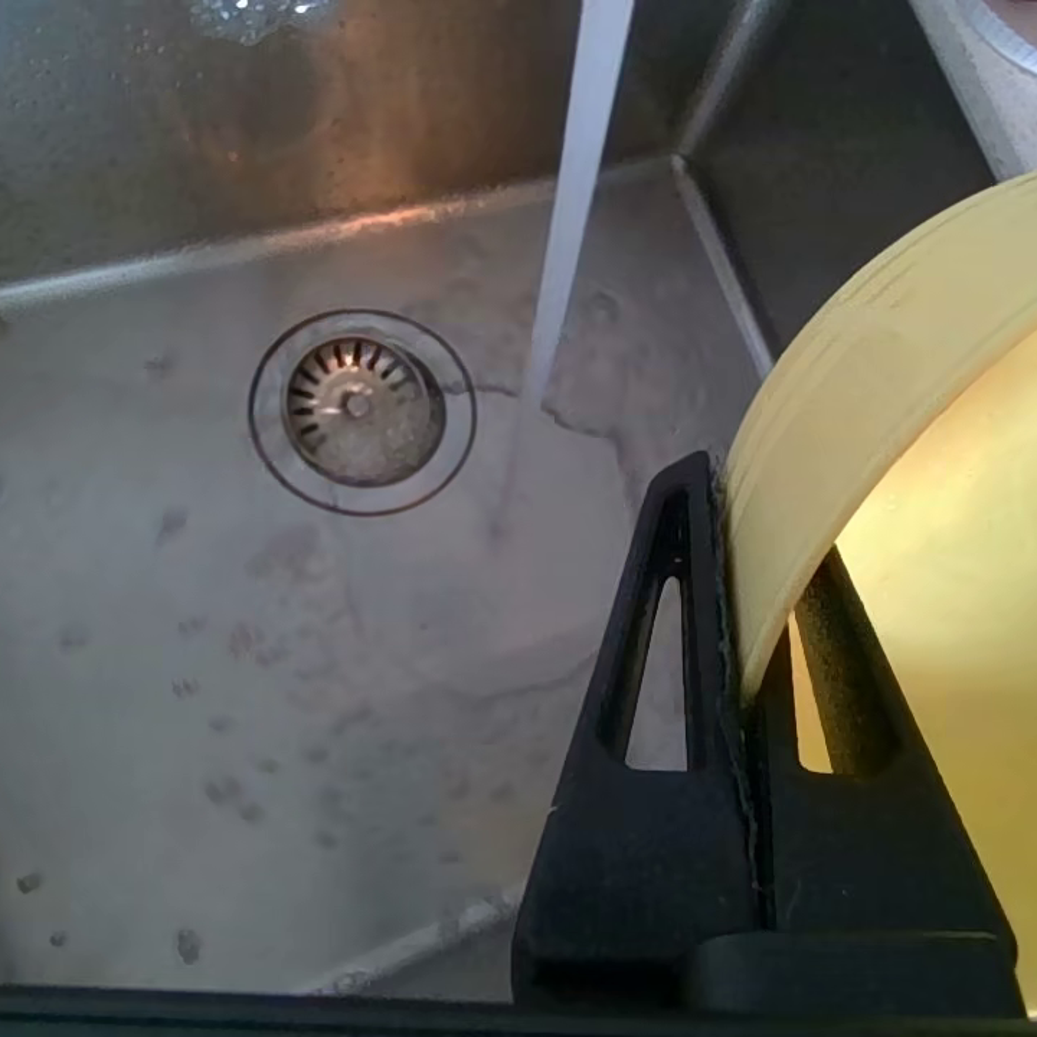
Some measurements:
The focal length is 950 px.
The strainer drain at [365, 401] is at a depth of 525 millimetres.
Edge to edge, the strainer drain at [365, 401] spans 119 millimetres.
